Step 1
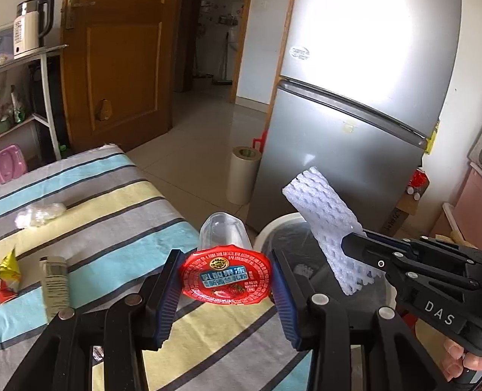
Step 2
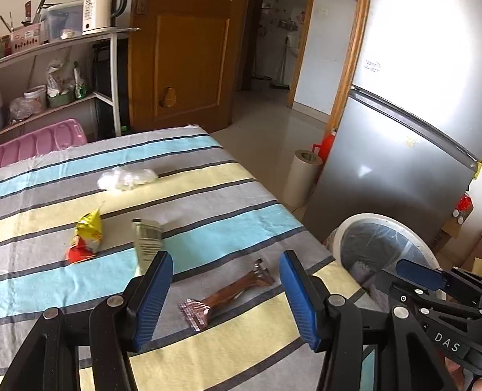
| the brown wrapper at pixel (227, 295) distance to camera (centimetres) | 17.0 |
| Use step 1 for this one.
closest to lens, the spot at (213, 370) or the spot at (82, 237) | spot at (213, 370) |
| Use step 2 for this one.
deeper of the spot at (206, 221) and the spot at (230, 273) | spot at (206, 221) |
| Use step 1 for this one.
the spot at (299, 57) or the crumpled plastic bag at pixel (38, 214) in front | crumpled plastic bag at pixel (38, 214) |
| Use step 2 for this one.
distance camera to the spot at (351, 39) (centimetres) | 88.7 |
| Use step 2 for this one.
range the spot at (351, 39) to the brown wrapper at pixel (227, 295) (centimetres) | 127.0 |
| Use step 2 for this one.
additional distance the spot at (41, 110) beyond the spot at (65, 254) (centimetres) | 56.2 |
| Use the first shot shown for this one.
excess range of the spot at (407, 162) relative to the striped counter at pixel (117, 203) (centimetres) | 25.1 |
